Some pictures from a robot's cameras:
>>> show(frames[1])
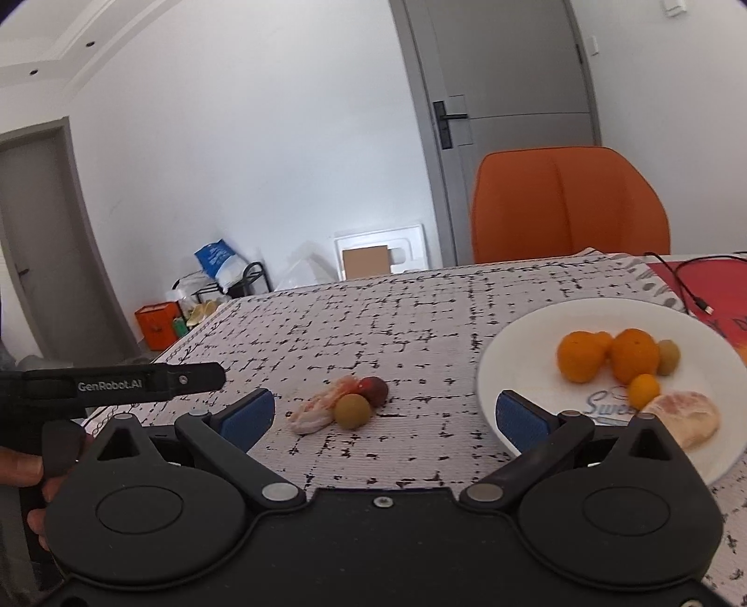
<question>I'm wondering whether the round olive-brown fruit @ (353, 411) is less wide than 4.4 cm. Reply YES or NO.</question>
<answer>YES</answer>
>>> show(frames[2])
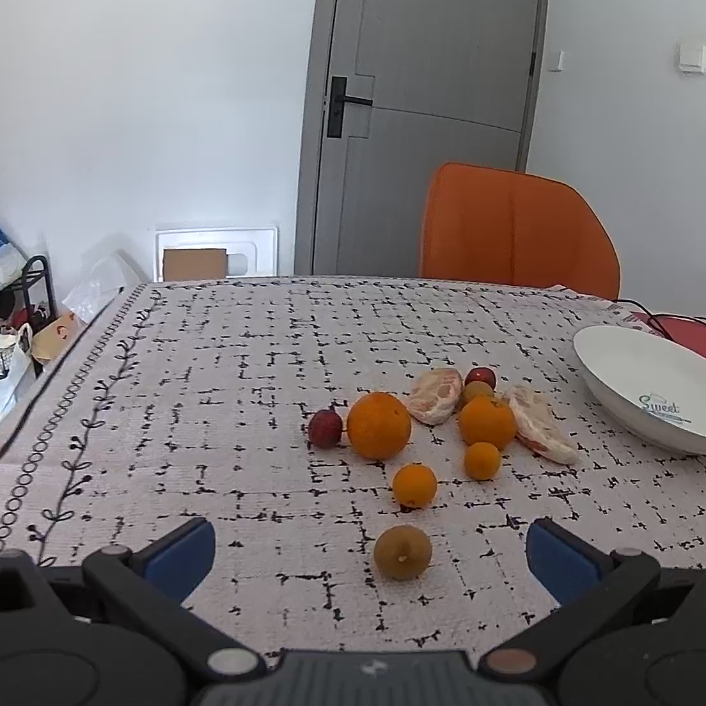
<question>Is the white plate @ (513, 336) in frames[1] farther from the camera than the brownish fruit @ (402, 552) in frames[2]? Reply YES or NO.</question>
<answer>YES</answer>
